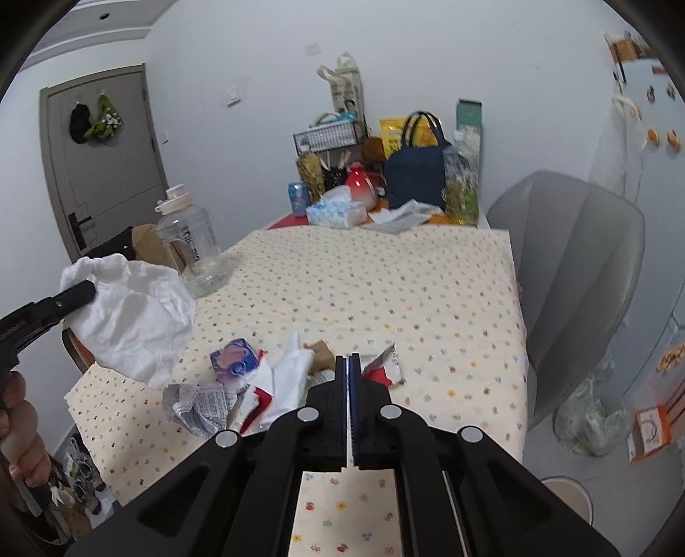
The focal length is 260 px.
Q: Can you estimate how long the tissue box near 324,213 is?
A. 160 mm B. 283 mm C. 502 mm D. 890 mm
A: A
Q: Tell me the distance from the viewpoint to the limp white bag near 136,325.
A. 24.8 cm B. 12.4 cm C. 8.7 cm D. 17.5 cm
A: D
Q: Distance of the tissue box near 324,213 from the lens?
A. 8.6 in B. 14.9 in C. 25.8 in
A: C
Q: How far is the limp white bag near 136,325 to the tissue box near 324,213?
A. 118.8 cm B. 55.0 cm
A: B
